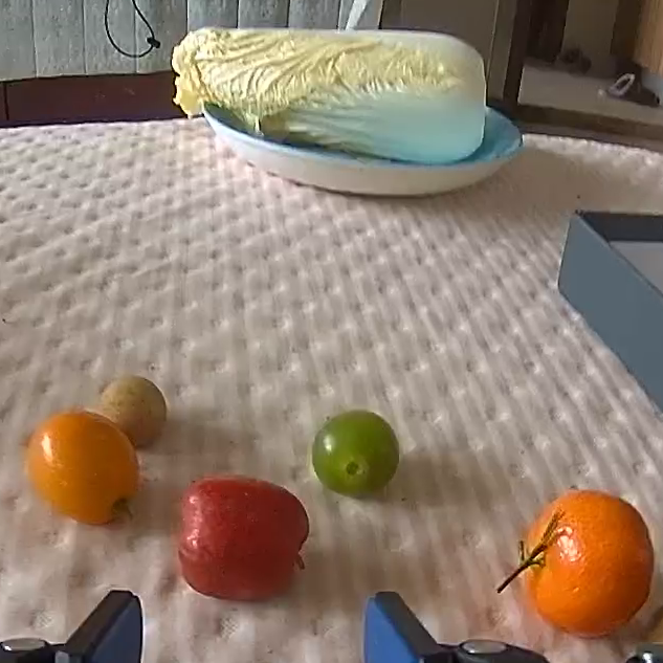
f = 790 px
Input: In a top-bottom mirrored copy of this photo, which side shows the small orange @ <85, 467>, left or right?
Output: left
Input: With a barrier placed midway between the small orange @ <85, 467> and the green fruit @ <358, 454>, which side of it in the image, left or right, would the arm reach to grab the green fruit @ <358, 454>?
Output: right
